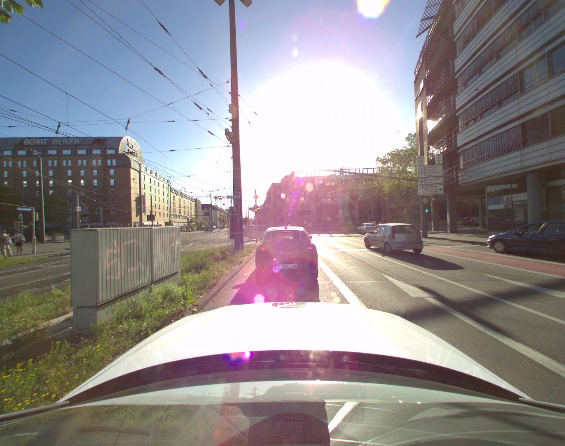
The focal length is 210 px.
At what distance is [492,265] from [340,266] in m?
5.13

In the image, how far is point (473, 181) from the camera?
17196 millimetres

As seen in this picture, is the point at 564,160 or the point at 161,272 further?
the point at 564,160

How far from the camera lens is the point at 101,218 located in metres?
54.9

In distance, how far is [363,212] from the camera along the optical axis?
70.8 meters

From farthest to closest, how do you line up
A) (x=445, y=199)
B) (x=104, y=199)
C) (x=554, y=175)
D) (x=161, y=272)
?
(x=104, y=199), (x=445, y=199), (x=554, y=175), (x=161, y=272)

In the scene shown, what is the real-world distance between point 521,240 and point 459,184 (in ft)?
49.3

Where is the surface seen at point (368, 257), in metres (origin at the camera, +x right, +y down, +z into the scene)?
(3.52, 1.54, 9.07)

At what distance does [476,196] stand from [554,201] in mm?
11839

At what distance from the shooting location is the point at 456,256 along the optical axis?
897 centimetres

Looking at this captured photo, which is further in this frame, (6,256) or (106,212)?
(106,212)

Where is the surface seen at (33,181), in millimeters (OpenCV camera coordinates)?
(-69835, -11001, 58264)

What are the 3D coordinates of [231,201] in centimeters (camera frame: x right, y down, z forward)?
(-281, -99, 1074)

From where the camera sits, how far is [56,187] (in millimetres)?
58562

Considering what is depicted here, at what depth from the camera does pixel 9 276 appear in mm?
8207

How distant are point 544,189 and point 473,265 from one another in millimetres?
11758

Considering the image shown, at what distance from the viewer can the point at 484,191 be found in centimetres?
2218

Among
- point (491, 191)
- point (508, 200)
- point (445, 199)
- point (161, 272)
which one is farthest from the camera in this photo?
point (445, 199)

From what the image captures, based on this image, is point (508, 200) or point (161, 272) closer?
point (161, 272)

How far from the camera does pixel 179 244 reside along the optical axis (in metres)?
5.19

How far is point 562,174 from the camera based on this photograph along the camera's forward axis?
12.2 m

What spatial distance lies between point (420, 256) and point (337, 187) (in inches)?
2651

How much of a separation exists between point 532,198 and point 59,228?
9024 cm
